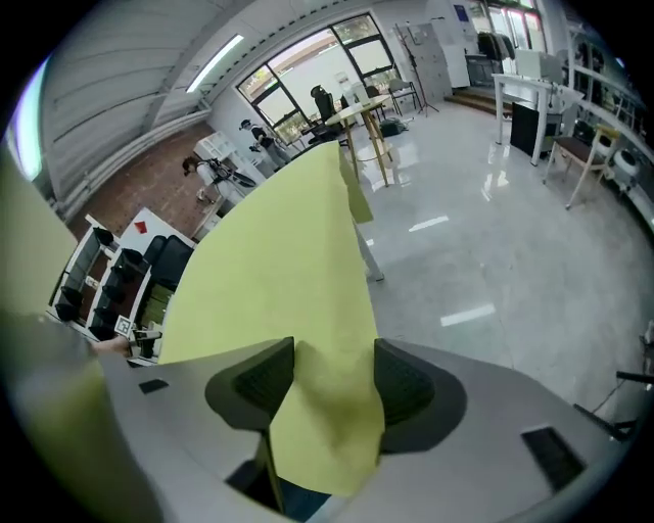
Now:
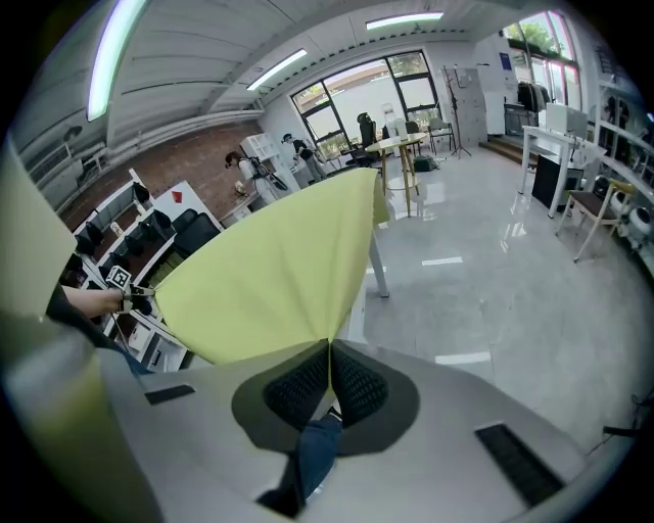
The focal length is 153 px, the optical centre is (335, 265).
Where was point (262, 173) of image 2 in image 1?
[222, 175]
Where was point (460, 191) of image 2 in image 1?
[435, 149]
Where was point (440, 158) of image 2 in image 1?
[407, 119]
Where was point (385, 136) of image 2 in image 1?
[345, 106]
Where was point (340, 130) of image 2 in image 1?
[296, 109]
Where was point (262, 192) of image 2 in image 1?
[227, 195]
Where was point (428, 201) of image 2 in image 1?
[402, 165]
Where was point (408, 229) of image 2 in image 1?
[388, 199]
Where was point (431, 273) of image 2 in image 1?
[423, 243]
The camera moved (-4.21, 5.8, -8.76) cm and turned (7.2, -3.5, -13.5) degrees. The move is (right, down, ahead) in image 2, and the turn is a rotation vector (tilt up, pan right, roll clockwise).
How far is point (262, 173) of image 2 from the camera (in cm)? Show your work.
Match in image 1: (222, 175)
Lens distortion: too large to triangulate
Depth ≈ 215.9 cm
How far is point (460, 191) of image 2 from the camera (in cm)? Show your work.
Match in image 1: (435, 149)
Lens distortion: too large to triangulate
Depth ≈ 140.1 cm
